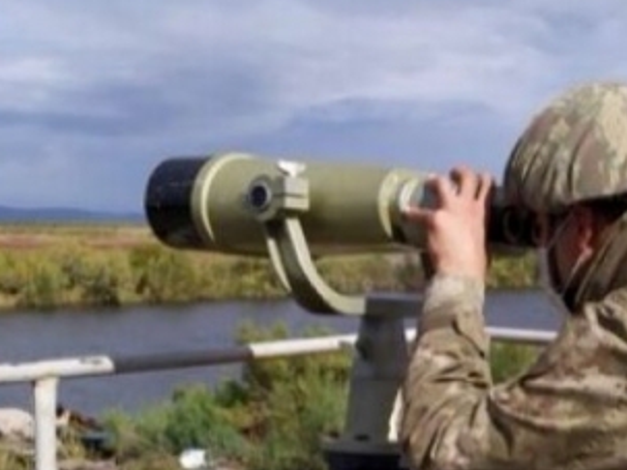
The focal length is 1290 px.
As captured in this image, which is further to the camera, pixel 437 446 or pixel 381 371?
pixel 381 371

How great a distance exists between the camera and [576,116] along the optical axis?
154 centimetres

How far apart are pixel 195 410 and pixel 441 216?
11.7 metres

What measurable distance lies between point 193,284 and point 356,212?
39.6 metres

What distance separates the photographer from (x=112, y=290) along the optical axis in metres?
40.4

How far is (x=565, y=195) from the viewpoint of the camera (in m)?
1.53

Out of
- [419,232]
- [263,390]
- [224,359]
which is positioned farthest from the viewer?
[263,390]

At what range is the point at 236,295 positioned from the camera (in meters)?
41.8

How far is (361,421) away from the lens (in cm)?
205

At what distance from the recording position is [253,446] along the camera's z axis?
34.3ft

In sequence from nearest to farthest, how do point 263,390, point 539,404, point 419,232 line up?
point 539,404 → point 419,232 → point 263,390

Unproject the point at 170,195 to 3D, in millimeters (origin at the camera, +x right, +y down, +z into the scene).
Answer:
(-235, -65, 2181)

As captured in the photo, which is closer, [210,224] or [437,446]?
[437,446]

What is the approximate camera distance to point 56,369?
1.98 metres

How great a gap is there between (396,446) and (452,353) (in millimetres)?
446

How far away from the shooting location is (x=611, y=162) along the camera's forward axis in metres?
1.50

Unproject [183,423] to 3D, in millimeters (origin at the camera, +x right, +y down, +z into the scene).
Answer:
(-1265, 1847, 12862)

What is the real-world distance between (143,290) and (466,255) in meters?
39.0

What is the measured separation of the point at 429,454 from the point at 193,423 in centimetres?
1142

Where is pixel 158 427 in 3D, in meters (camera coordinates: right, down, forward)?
(-1.50, 1.88, 12.85)

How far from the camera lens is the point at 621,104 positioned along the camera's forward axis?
5.04 feet

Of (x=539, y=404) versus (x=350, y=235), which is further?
(x=350, y=235)

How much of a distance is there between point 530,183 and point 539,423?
317 millimetres
